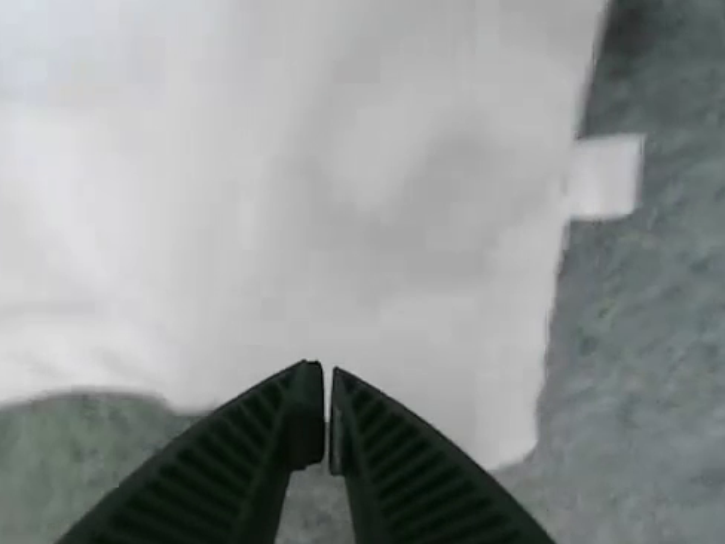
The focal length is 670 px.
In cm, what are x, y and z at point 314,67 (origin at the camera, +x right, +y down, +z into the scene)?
(-1.0, -4.2, 13.7)

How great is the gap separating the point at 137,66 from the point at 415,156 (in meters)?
0.061

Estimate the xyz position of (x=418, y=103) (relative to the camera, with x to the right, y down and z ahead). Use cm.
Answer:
(1.2, -3.5, 13.9)

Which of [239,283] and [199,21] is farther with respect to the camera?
[239,283]

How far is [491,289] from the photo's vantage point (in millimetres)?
161

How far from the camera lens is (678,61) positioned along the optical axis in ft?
0.430

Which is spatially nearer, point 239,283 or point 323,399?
point 323,399

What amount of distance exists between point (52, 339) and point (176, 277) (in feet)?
0.127

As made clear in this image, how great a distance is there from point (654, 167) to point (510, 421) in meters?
0.077

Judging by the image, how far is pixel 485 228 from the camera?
0.500ft

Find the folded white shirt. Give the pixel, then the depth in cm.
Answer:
[253,140], 14.6 cm

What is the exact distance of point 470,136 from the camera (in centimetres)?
14.2

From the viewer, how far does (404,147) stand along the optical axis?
0.473 feet

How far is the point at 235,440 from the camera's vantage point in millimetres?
106

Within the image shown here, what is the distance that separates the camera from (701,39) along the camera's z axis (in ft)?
0.422

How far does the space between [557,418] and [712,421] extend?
0.131ft

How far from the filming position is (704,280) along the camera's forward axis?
0.155 metres

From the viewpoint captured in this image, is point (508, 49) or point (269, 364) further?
point (269, 364)
